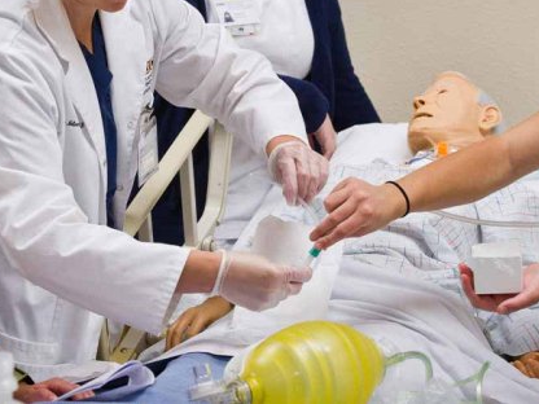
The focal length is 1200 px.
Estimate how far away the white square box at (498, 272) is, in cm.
198.7
